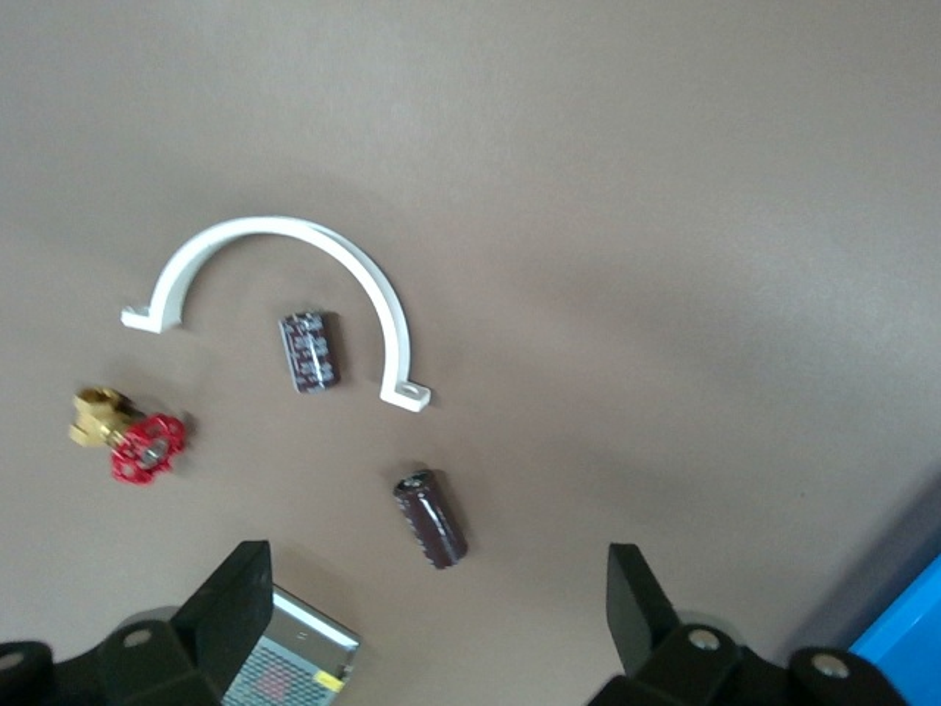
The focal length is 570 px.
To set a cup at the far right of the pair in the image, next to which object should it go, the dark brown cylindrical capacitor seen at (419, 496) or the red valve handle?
the dark brown cylindrical capacitor
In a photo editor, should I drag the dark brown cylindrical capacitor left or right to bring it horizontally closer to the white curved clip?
left
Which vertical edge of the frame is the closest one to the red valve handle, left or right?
left
